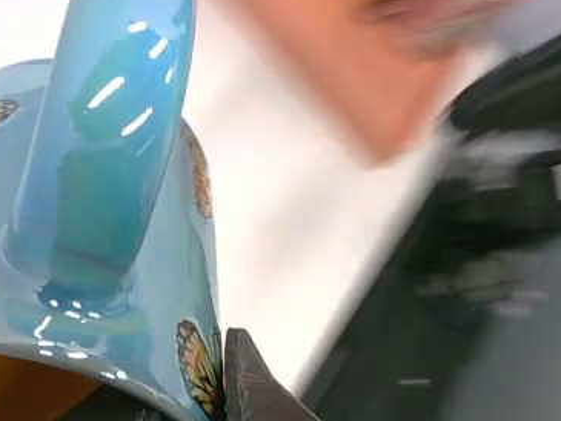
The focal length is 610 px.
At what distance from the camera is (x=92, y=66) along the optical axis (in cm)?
8.4

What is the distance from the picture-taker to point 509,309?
0.712m

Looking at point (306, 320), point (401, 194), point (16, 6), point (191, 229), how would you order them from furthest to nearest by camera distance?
point (401, 194), point (306, 320), point (16, 6), point (191, 229)

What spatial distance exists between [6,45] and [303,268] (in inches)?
12.27

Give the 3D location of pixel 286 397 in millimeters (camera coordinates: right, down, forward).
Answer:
(1, 29, 93)

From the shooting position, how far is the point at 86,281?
0.288 ft

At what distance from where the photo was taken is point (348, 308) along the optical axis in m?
0.580

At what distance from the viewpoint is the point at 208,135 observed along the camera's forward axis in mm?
543

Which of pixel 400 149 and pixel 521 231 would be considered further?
pixel 400 149

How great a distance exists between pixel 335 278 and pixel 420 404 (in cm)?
15.4

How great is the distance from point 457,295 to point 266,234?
235mm

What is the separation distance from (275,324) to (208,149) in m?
0.166

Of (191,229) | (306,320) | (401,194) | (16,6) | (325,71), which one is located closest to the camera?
(191,229)

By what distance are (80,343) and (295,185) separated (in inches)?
19.84

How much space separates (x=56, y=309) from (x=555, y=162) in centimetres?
54.2

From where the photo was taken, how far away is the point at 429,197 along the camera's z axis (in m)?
0.684

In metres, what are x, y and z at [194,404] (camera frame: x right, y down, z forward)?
(-0.014, 0.031, 0.094)

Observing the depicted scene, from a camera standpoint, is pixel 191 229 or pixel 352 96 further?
pixel 352 96

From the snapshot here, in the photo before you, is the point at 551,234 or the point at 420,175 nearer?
the point at 551,234

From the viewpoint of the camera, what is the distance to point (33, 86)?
149mm

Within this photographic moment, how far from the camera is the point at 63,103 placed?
0.083 meters

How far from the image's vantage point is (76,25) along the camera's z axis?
0.088 m

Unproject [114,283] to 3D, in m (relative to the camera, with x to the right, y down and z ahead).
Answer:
(-0.026, 0.011, 0.091)
